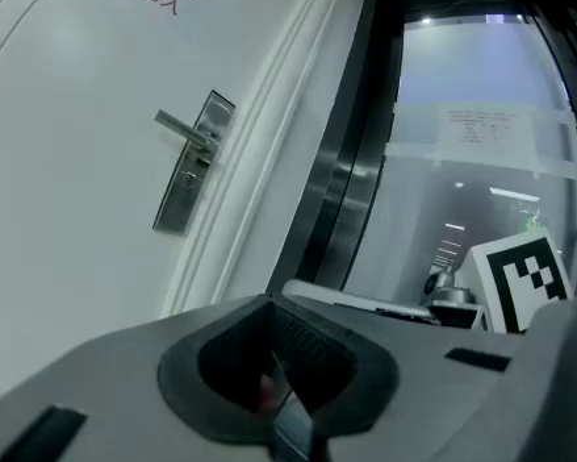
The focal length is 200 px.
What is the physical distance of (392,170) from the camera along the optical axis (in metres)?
0.63

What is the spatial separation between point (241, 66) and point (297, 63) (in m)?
0.18

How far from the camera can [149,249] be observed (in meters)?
0.36

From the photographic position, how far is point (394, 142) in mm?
638

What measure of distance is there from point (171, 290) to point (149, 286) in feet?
0.17

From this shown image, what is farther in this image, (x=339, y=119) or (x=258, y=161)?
(x=339, y=119)

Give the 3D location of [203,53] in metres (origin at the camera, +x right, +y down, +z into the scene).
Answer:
(-0.181, -0.388, 0.306)

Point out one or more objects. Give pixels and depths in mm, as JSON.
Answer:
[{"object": "lock plate", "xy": [187, 166], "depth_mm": 363}]

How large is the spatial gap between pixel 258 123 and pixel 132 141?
286 mm

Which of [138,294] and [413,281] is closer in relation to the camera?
[138,294]

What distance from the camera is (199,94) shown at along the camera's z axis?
0.34 meters

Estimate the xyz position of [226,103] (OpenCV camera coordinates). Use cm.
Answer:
(-14.0, -29.6, 38.7)

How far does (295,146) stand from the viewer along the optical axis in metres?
0.56

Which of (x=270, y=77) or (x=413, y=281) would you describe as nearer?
(x=270, y=77)

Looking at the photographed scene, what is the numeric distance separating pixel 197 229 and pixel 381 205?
56.3 cm

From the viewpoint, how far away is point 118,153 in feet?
0.88

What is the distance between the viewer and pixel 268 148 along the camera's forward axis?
0.46 meters

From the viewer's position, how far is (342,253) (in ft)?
2.15
